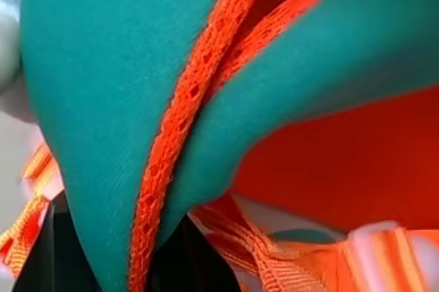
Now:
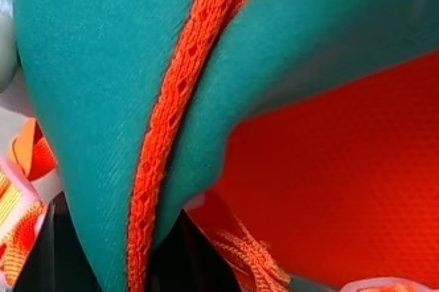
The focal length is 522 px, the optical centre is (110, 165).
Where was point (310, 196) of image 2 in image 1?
[316, 157]
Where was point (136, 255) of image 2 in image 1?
moved
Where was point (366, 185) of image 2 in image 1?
[366, 149]
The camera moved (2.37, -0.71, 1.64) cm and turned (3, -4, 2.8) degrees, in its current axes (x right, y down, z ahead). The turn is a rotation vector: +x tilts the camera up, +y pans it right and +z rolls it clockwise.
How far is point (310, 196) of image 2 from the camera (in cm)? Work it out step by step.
Match in image 1: (316, 157)
Lens distortion: small
With the camera's turn undone = (316, 157) rotated by (-3, 4, -2.8) degrees = (359, 173)
Disparity in x = 359 - 310 = 49 px
Pixels from centre = 359 - 110 = 249 px
Depth = (focal length × move right - pixels from centre × move ahead) / disparity = (522 × 2.37 - 249 × 1.64) / 49 = (1237.14 - 408.36) / 49 = 828.78 / 49 = 16.9 cm
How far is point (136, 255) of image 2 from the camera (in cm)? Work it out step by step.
Match in image 1: it moved, so can't triangulate
Depth by eye ≈ 8.8 cm
